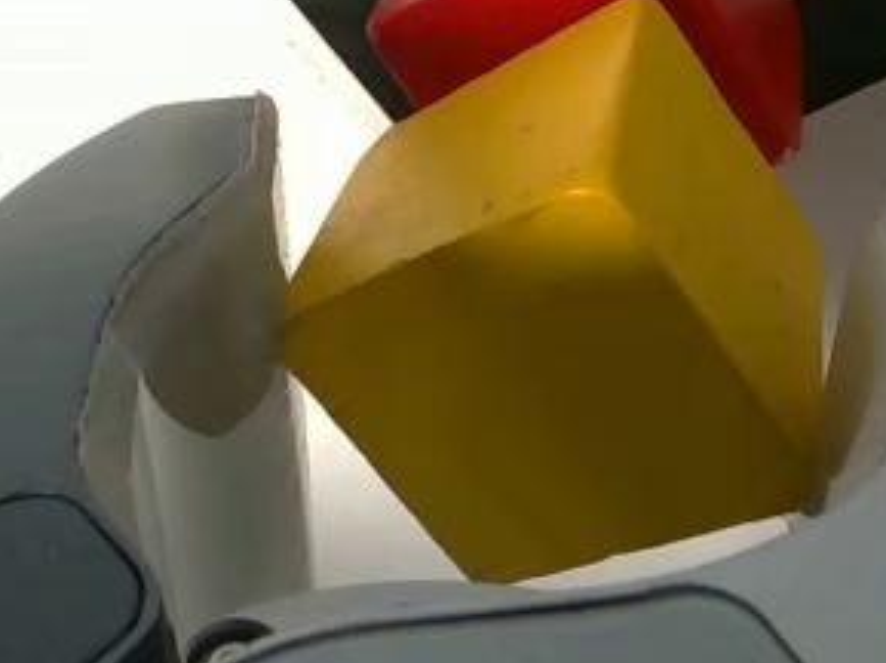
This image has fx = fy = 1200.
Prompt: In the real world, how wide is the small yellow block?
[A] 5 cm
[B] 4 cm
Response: A

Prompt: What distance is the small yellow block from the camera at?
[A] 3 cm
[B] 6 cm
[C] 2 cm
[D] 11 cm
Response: D

